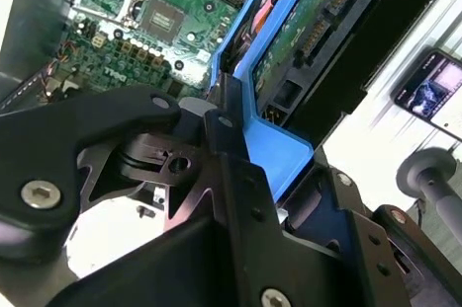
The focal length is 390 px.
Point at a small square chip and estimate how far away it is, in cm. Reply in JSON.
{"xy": [162, 19], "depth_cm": 42.2}
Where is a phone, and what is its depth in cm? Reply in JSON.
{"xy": [446, 94], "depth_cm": 47.3}
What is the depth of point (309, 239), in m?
0.115
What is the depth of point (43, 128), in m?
0.080
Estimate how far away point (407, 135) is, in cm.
51.6
